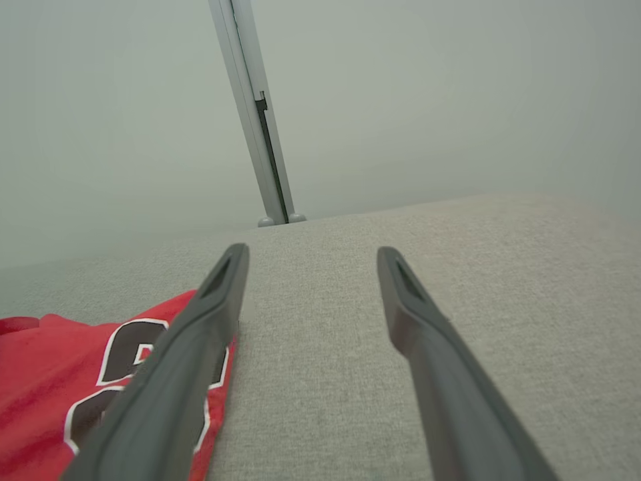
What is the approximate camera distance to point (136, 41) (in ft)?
1.853

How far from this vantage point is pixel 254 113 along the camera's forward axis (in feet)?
2.081

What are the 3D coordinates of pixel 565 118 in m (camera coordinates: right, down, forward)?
(0.467, -0.233, 0.610)

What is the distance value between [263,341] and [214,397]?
60 millimetres

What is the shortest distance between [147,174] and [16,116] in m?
0.280

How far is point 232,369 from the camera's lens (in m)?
0.229

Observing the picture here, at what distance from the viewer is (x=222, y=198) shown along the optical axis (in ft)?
2.346

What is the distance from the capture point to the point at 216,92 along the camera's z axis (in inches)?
23.94

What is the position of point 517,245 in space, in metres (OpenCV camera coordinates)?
(0.187, 0.005, 0.309)

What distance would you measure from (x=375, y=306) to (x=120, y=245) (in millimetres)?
748

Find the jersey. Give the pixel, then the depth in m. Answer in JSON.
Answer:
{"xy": [25, 387], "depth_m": 0.186}

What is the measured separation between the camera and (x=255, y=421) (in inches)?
7.72

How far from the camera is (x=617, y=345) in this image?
8.03 inches

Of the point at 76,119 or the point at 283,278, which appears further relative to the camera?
the point at 76,119

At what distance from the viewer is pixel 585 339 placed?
8.27 inches

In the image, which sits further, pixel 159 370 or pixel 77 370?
pixel 77 370

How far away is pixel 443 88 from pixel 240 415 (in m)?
0.619

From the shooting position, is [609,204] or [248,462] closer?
[248,462]
